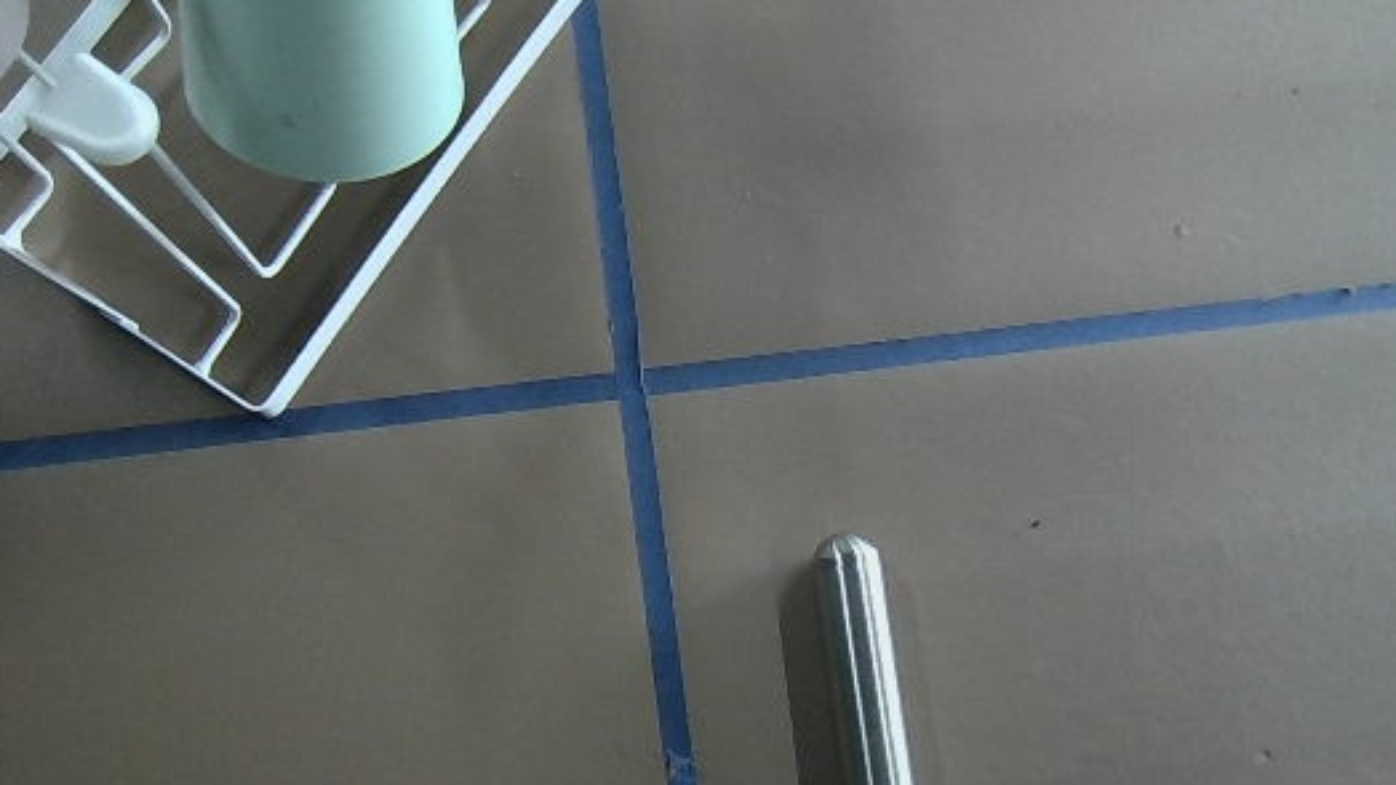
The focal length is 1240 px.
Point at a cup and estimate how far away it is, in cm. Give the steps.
Position in the image: (318, 38)
Edge pixels: (182, 37), (455, 37)
Size in the image = 455 − 182 = 273 px
True size ≈ 6.8 cm
Depth = focal length × true size ÷ size in the image = 1240 × 6.8 ÷ 273 = 30.9 cm
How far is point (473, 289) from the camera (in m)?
0.43
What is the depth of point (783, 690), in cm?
42.8
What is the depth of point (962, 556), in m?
0.44
